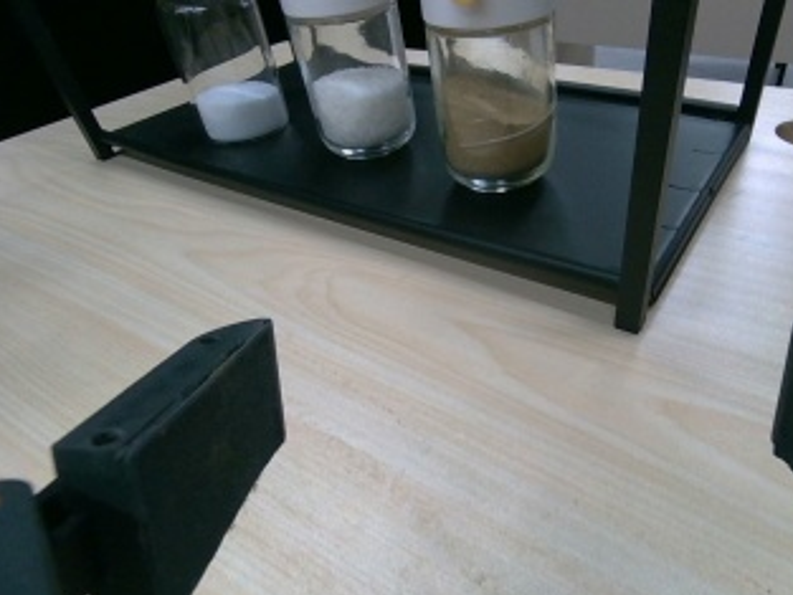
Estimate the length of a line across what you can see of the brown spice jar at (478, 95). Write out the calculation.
True span: about 5.8 cm
Edges: (434, 97), (556, 92)
Span in the image = sqrt((556 - 434)^2 + (97 - 92)^2) = 122 px
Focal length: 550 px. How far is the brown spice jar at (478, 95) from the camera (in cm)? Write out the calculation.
Distance from the camera = focal length * true span / span in the image = 550 * 5.8 / 122 = 26.1 cm
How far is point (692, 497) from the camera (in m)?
0.161
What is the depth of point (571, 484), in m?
0.167
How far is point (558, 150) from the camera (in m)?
0.321
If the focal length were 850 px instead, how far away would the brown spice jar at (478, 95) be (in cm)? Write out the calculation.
Distance from the camera = focal length * true span / span in the image = 850 * 5.8 / 122 = 40.4 cm
